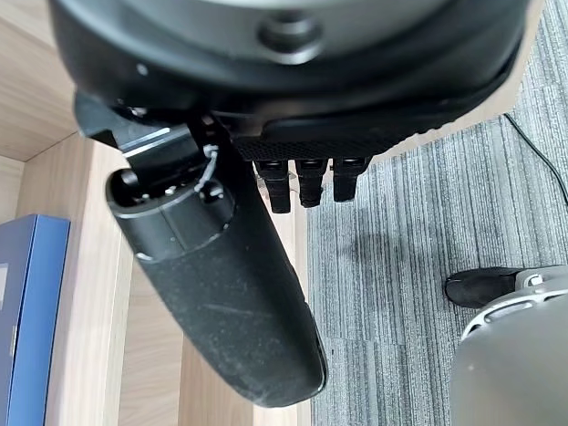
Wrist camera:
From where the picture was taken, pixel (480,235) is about 53.0 centimeters away.
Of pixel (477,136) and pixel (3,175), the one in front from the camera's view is pixel (3,175).
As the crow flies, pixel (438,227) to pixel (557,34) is 42.9 centimeters.
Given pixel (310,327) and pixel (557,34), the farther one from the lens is pixel (557,34).
